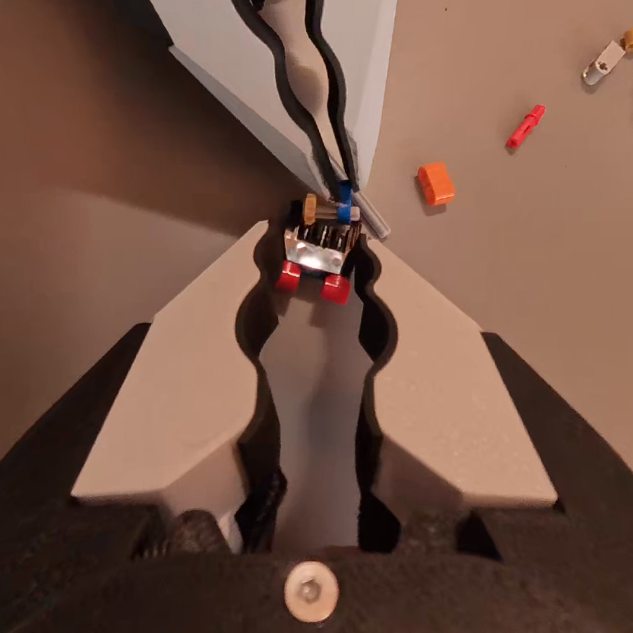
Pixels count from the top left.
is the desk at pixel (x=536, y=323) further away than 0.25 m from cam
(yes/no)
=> No.
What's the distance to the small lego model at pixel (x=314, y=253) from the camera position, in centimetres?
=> 14.2 cm.
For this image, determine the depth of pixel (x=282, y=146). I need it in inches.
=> 5.1 in.
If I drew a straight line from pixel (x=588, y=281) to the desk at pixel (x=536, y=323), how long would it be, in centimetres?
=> 3.1 cm.
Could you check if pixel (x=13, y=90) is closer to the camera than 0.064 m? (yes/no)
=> No.
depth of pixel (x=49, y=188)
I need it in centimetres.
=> 13.8 cm.
